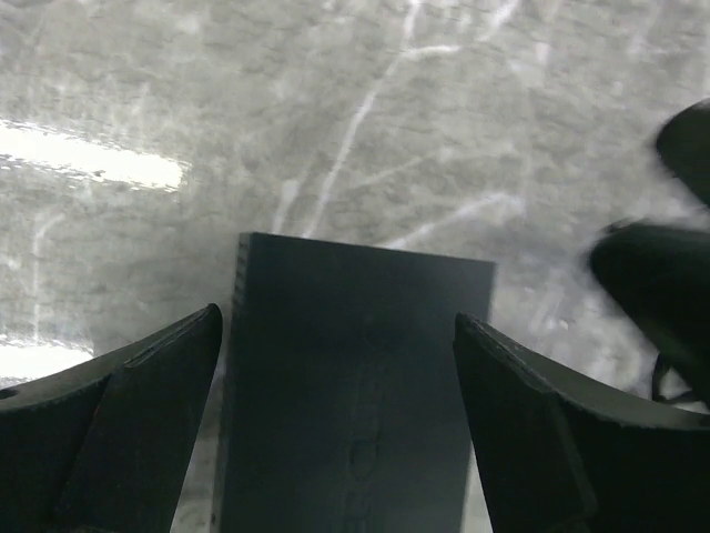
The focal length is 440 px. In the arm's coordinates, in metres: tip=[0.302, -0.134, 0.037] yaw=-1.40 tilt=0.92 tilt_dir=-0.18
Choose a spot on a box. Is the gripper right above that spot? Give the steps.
Box: at (355, 389)
Where the gripper would land: (334, 320)
Gap right in the image ≈ 0.009 m
Gap up in the image ≈ -0.025 m
Image right, in the arm's axes = (cos(yaw), sin(yaw)) = (cos(-1.40), sin(-1.40)) = (0.170, -0.985)
Image up, in the arm's axes = (-sin(yaw), cos(yaw)) = (0.985, 0.170)
Move = gap right · image right + gap up · image up = 0.009 · (0.170, -0.985) + (-0.025) · (0.985, 0.170) = (-0.023, -0.013) m
Goal = tip + move = (0.302, -0.134) + (-0.023, -0.013) = (0.279, -0.147) m
Distance to move = √((-0.023)² + (-0.013)²) = 0.026 m
Lined up (within 0.02 m)? 0.026 ≥ 0.02, so no
